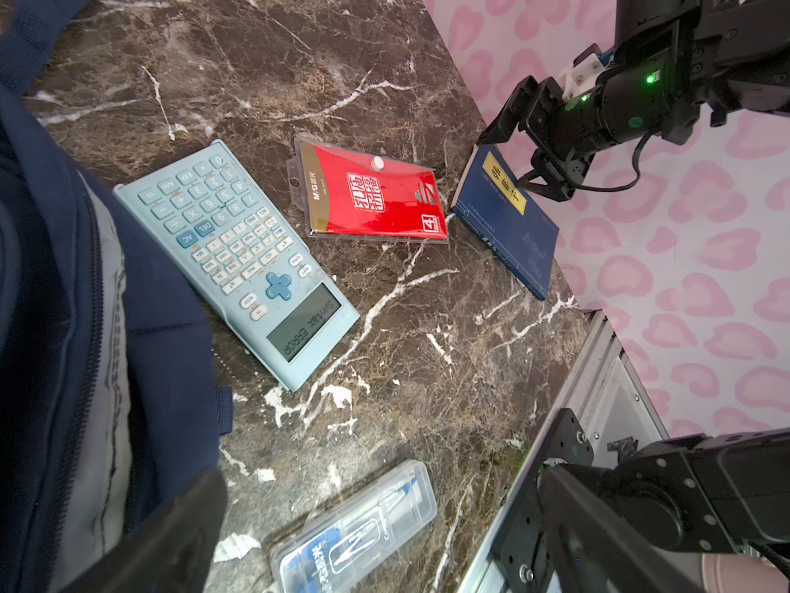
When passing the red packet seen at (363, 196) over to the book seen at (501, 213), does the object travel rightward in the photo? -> yes
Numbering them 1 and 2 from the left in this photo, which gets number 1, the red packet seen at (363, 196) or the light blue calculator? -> the light blue calculator
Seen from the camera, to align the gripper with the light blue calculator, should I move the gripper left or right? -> left
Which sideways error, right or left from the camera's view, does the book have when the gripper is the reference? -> right
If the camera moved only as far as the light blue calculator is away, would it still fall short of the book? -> yes
